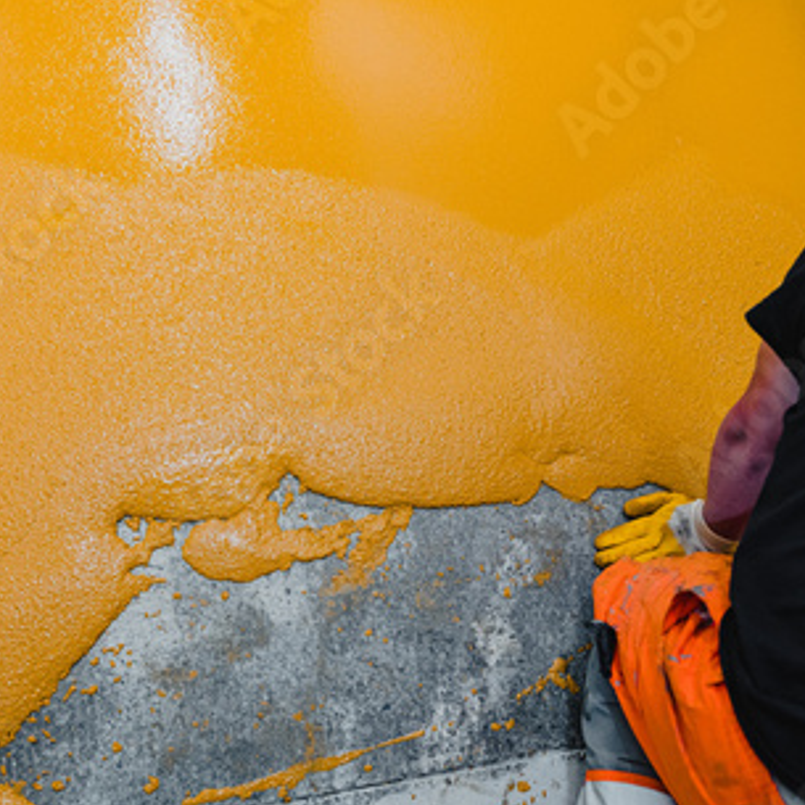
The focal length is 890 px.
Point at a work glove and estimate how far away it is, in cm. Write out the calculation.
Location: (661, 531)
Opposite edges: (597, 539), (729, 539)
Apparent size = 729 − 597 = 132 px
Real size ≈ 19.0 cm
Depth = focal length × real size ÷ apparent size = 890 × 19.0 ÷ 132 = 128.1 cm
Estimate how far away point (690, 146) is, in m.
1.51
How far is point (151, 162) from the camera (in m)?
1.35
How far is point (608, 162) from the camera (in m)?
1.47
